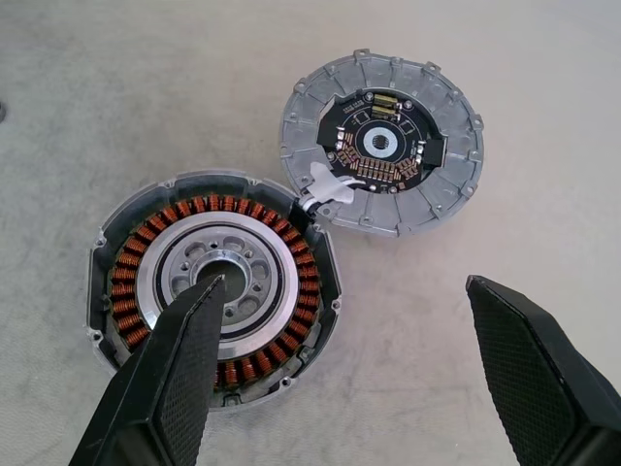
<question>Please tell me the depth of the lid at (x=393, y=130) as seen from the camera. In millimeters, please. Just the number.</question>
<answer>169</answer>
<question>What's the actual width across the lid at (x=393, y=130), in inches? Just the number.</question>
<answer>3.4</answer>
